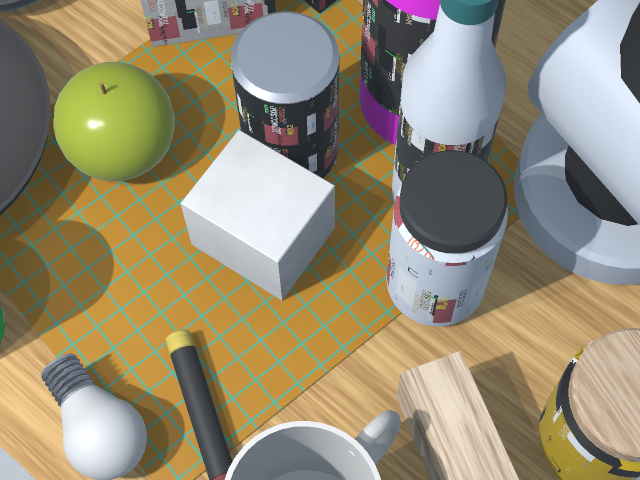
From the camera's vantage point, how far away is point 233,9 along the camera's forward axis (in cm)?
81.6

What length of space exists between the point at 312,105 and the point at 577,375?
22.3cm

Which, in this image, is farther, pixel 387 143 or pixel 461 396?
pixel 387 143

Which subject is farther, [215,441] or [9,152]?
[9,152]

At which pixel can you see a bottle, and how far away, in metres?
(451,88), 0.634 metres

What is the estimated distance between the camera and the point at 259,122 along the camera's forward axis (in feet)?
2.337

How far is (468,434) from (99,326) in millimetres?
252

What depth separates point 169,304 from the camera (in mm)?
757

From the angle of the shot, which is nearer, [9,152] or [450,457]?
[450,457]

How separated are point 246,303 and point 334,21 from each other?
0.231 m

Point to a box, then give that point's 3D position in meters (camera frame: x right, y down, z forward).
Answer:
[260,214], at (-0.037, -0.016, 0.712)

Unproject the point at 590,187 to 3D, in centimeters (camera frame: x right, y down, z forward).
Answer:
(17.0, -3.3, 72.2)

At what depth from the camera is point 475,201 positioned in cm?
64.2

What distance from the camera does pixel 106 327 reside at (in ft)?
2.463

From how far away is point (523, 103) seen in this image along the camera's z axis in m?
0.820

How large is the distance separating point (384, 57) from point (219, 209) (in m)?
0.141

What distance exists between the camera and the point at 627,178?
652 millimetres

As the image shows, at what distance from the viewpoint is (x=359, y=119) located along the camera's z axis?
814mm

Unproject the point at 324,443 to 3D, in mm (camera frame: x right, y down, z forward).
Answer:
(3, 114, 643)
